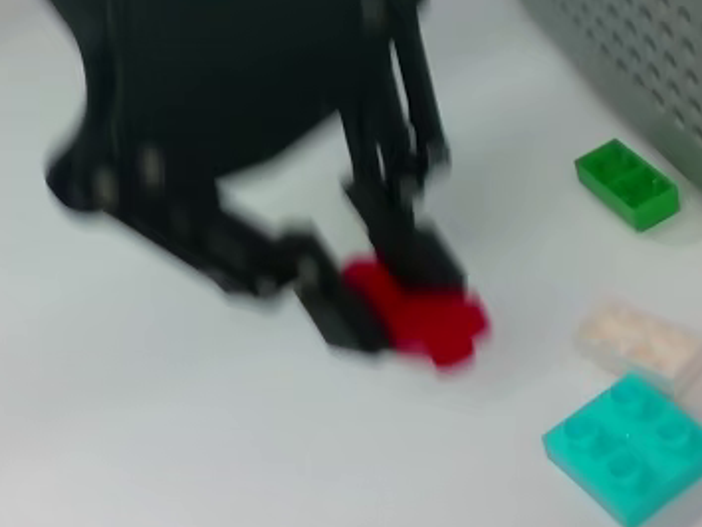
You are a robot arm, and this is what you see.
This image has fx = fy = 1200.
Q: Could you tell me whether the green brick at (x=625, y=185) would fit into a gap 0.7 centimeters wide? Reply YES or NO.
A: NO
Q: how long is the green brick at (x=625, y=185) actually, not in the image
Reply in plain English.
A: Measured end to end, the green brick at (x=625, y=185) is approximately 3.3 centimeters.
Q: Range to the cream brick at (x=641, y=345)? Reply in plain English.
A: Along the camera's viewing axis, the cream brick at (x=641, y=345) is 33.0 centimeters out.
